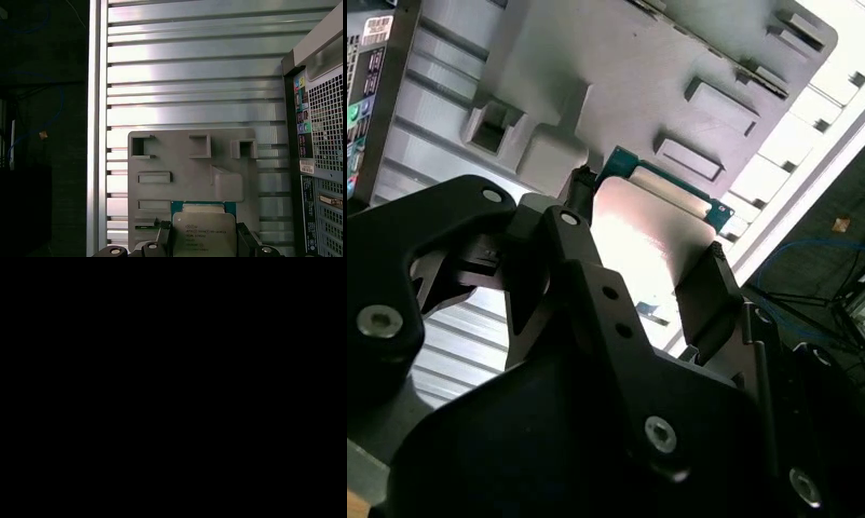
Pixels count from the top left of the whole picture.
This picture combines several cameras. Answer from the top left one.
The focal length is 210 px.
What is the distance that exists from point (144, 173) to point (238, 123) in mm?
183

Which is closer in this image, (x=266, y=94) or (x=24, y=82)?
(x=266, y=94)

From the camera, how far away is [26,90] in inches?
52.15

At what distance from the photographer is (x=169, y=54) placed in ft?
1.257

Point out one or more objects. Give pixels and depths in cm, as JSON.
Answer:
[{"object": "tray", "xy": [193, 161], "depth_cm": 35.9}]

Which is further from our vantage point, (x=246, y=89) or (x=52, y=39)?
(x=52, y=39)

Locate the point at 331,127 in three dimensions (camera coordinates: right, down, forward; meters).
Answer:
(0.198, -0.005, 0.258)

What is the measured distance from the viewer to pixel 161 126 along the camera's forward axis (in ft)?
1.238

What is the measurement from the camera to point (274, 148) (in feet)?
1.162

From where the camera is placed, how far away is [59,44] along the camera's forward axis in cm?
132.6

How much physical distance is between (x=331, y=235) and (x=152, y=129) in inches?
12.00

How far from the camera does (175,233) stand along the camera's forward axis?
14.1cm

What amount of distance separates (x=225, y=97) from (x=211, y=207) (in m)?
0.251

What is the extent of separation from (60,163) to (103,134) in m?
1.057

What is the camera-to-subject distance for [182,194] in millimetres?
357

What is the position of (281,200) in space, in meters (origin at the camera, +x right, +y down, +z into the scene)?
(0.183, 0.113, 0.348)

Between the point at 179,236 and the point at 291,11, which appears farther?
the point at 291,11

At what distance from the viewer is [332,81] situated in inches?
9.91
